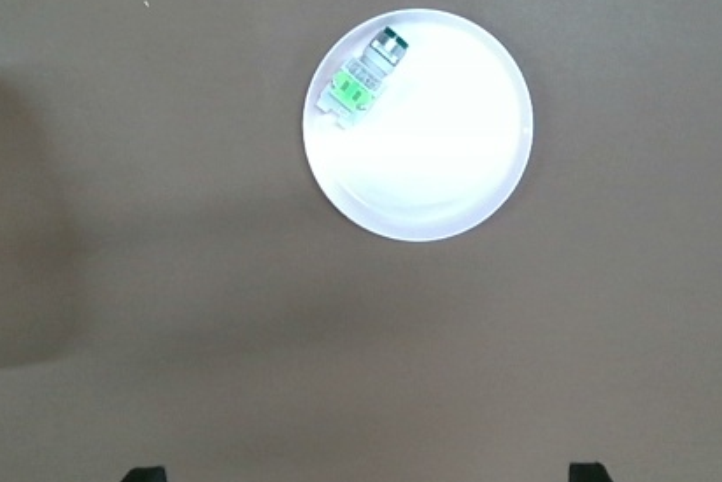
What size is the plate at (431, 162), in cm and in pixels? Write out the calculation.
Physical size ≈ 18.5 cm
Edges: (417, 9), (417, 241)
Size in the image = 241 - 9 = 232 px
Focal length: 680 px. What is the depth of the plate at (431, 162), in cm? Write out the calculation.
Depth = focal length * physical size / size in the image = 680 * 18.5 / 232 = 54.2 cm
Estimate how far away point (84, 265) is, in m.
0.582
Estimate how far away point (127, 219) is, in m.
0.575
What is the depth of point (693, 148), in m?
0.560
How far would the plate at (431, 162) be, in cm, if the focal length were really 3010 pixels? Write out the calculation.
Depth = focal length * physical size / size in the image = 3010 * 18.5 / 232 = 240.0 cm
